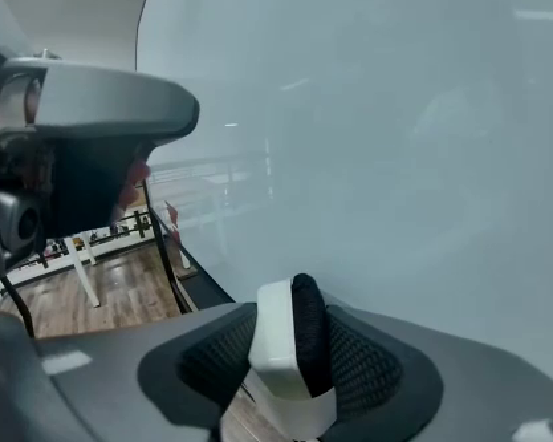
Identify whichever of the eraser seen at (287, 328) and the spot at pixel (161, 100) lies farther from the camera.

The eraser seen at (287, 328).

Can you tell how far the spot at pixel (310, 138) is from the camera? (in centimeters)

Roughly 11.0 centimeters.

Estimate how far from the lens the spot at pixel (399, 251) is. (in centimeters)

Roughly 8.7 centimeters.

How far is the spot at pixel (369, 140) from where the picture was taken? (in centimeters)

Roughly 8.3 centimeters.

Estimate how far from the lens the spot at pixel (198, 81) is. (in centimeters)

Roughly 20.8 centimeters.

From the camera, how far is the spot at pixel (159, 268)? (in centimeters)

Roughly 183.8 centimeters.

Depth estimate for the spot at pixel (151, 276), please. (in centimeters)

Roughly 174.5 centimeters.

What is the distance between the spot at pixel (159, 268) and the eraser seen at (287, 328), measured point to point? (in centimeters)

Roughly 212.9 centimeters.

